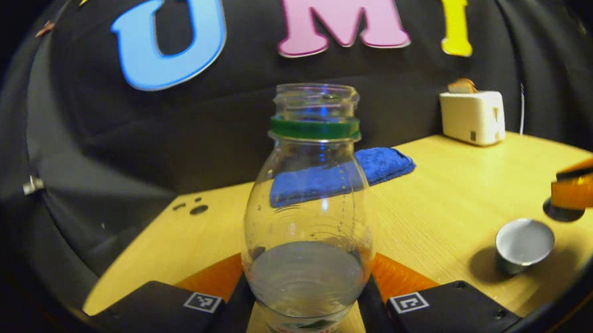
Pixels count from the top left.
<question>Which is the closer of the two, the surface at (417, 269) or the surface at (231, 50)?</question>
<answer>the surface at (417, 269)</answer>
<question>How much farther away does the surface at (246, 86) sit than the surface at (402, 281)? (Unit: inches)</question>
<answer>14.0 inches</answer>
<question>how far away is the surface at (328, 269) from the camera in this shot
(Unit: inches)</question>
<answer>2.9 inches</answer>
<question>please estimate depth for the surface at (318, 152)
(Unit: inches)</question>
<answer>3.0 inches</answer>
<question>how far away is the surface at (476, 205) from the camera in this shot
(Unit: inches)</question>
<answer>9.6 inches</answer>
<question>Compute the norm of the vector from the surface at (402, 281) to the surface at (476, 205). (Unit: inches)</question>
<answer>11.5 inches</answer>
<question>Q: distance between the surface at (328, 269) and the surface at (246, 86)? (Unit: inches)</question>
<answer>18.0 inches</answer>
